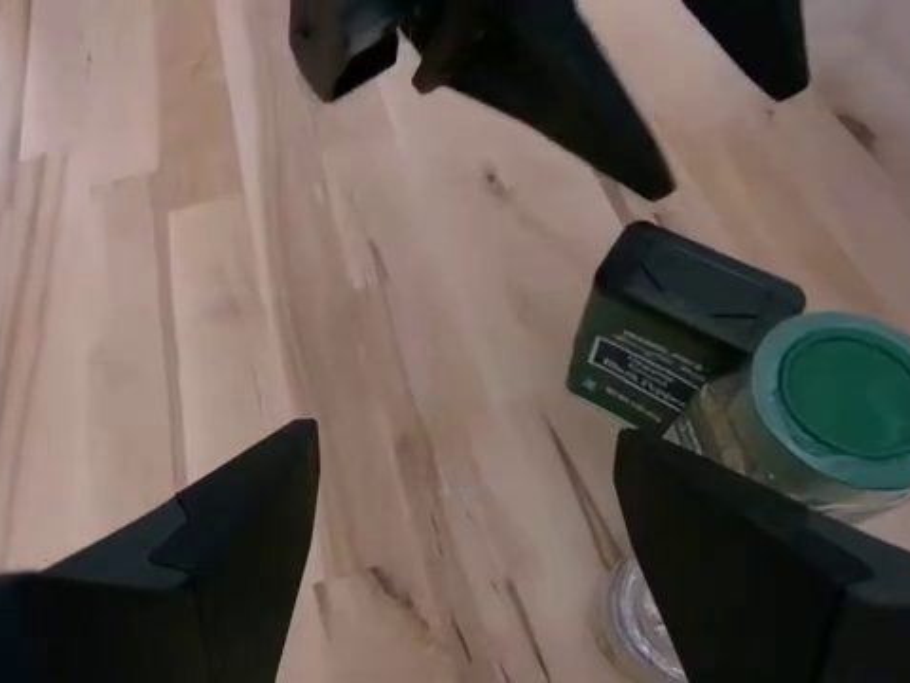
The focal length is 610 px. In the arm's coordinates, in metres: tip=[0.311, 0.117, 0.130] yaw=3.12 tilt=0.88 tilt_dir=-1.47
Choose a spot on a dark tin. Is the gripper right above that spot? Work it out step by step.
Dark tin: pixel (668, 332)
Spot straight below the gripper: (497, 578)
Offset right in the image ≈ 0.059 m
Offset up in the image ≈ 0.059 m
Image right, in the arm's axes = (cos(yaw), sin(yaw)) = (cos(3.12), sin(3.12)) = (-1.000, 0.022)
Image up, in the arm's axes = (-sin(yaw), cos(yaw)) = (-0.022, -1.000)
Move = offset right × image right + offset up × image up = 0.059 × (-1.000, 0.022) + 0.059 × (-0.022, -1.000) = (-0.060, -0.058) m
Target = tip + move = (0.311, 0.117) + (-0.060, -0.058) = (0.251, 0.059) m
Length of the move = √((-0.060)² + (-0.058)²) = 0.083 m
Lined up (within 0.02 m)? 0.083 ≥ 0.02, so no
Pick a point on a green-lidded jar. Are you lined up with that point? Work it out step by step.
Green-lidded jar: pixel (838, 418)
Spot straight below the gripper: (497, 578)
Offset right in the image ≈ 0.081 m
Offset up in the image ≈ 0.016 m
Image right, in the arm's axes = (cos(yaw), sin(yaw)) = (cos(3.12), sin(3.12)) = (-1.000, 0.022)
Image up, in the arm's axes = (-sin(yaw), cos(yaw)) = (-0.022, -1.000)
Move = offset right × image right + offset up × image up = 0.081 × (-1.000, 0.022) + 0.016 × (-0.022, -1.000) = (-0.081, -0.014) m
Target = tip + move = (0.311, 0.117) + (-0.081, -0.014) = (0.230, 0.103) m
Length of the move = √((-0.081)² + (-0.014)²) = 0.082 m
Lined up (within 0.02 m)? 0.082 ≥ 0.02, so no
